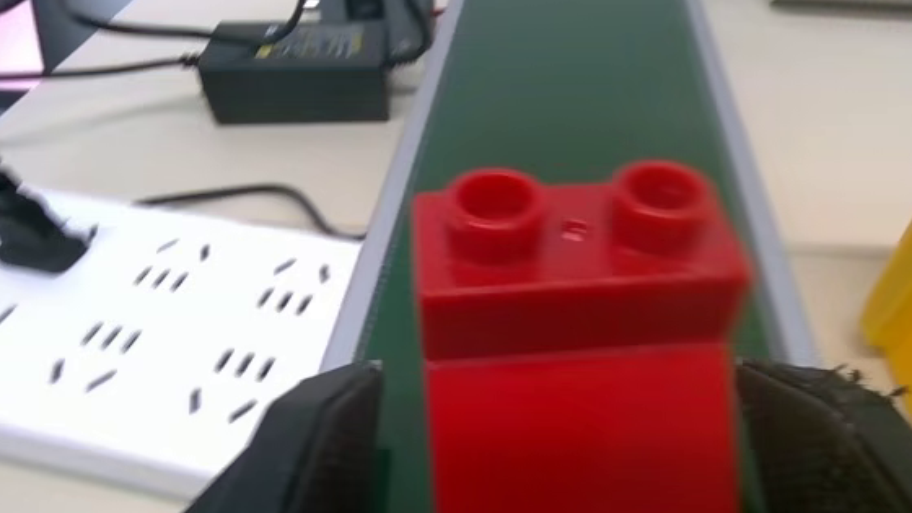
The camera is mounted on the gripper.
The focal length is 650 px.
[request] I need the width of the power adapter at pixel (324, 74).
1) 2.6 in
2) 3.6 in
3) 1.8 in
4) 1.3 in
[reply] 3) 1.8 in
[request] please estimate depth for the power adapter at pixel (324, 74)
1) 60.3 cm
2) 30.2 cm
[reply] 2) 30.2 cm
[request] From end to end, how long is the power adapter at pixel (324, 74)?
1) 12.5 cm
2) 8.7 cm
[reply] 2) 8.7 cm
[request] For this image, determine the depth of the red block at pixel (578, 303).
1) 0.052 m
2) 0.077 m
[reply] 2) 0.077 m
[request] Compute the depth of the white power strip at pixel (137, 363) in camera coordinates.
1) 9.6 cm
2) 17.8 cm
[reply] 2) 17.8 cm
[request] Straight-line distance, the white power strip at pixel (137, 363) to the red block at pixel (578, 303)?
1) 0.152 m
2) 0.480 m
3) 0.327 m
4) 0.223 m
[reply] 1) 0.152 m
